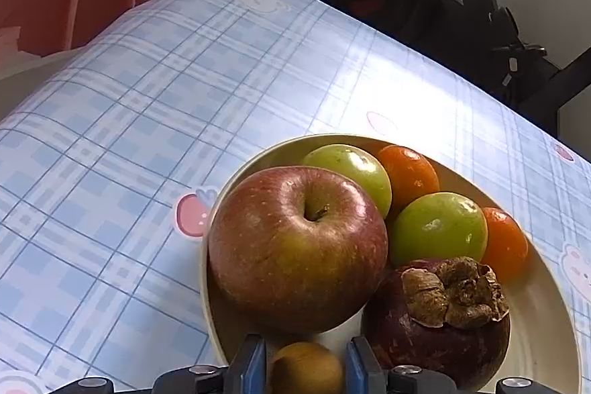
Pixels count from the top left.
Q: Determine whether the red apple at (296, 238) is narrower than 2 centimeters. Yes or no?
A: no
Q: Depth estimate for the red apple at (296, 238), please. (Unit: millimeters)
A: 160 millimeters
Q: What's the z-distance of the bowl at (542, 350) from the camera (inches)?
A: 9.2 inches
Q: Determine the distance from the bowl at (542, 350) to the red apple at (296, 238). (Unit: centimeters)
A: 15.9 centimeters
